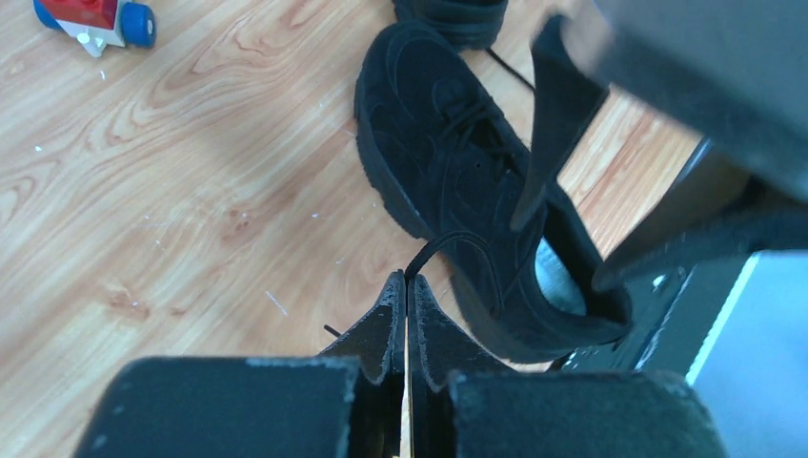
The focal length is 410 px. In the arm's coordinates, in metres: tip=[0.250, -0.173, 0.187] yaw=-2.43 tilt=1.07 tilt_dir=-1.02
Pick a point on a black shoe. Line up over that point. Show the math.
Black shoe: pixel (441, 148)
Going straight down, the gripper lands at: (343, 289)
Offset right in the image ≈ 0.053 m
Offset up in the image ≈ 0.094 m
Image right, in the arm's axes = (cos(yaw), sin(yaw)) = (cos(-2.43), sin(-2.43)) = (-0.757, -0.653)
Image up, in the arm's axes = (-sin(yaw), cos(yaw)) = (0.653, -0.757)
Move = offset right × image right + offset up × image up = 0.053 × (-0.757, -0.653) + 0.094 × (0.653, -0.757) = (0.021, -0.106) m
New position = tip + move = (0.250, -0.173) + (0.021, -0.106) = (0.271, -0.279) m
Length of the move = √(0.021² + (-0.106)²) = 0.108 m
Already lined up (within 0.02 m)? 0.108 ≥ 0.02, so no
